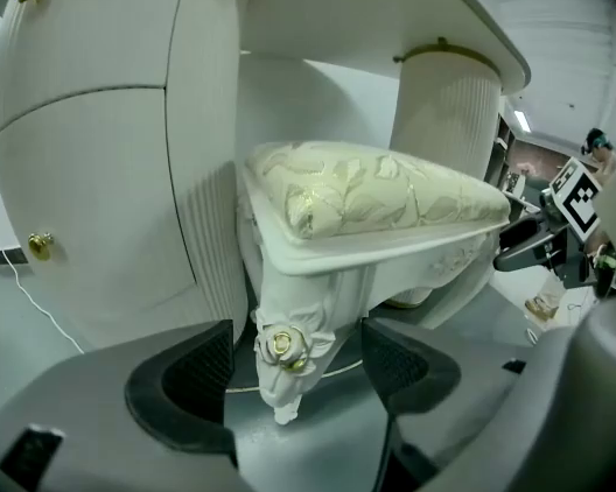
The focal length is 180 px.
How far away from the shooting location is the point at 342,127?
1.908ft

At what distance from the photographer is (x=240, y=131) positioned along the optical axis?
18.96 inches

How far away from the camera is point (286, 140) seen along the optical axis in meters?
0.54

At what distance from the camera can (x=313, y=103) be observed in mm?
503

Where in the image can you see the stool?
(378, 199)

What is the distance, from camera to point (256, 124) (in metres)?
0.48

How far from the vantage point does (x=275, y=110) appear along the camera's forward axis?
0.48 meters

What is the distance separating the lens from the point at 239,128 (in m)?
0.48

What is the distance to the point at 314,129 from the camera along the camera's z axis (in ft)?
1.82
